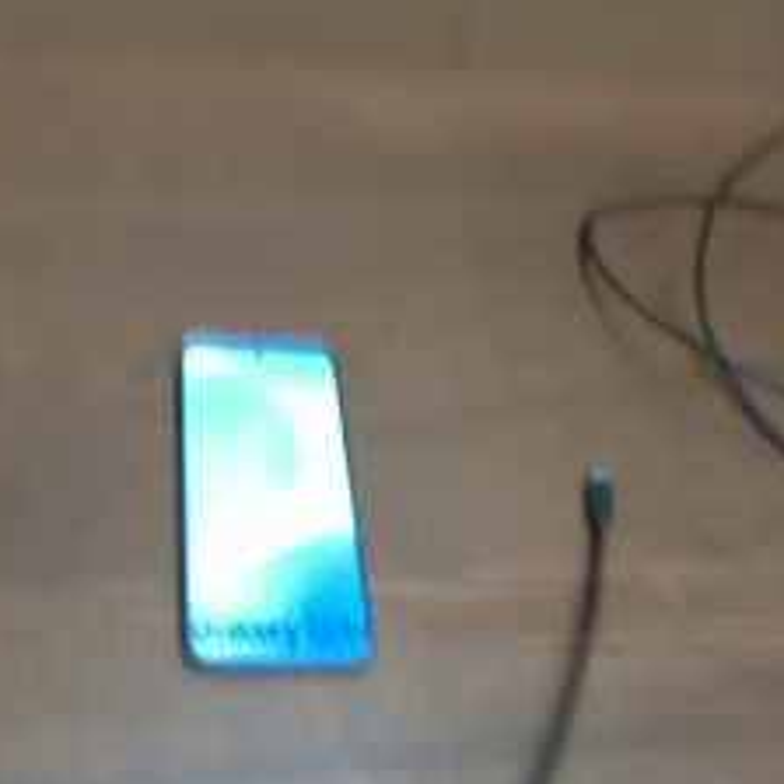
Give me the width of the phone, please. Answer in cm. Just the number.

7.4

